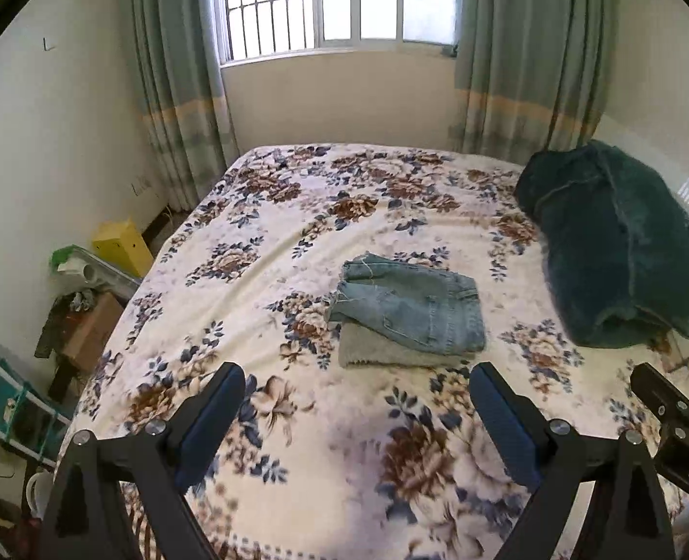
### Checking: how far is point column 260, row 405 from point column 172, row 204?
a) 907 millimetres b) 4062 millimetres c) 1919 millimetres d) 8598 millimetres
c)

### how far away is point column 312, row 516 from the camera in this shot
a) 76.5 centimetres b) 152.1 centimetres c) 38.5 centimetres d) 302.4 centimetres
c)

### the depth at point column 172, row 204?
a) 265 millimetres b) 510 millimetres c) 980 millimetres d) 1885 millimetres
d)

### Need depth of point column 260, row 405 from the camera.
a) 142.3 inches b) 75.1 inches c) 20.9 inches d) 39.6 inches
c)

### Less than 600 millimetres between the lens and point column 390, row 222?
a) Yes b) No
b)

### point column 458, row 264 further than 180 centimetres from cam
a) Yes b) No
b)

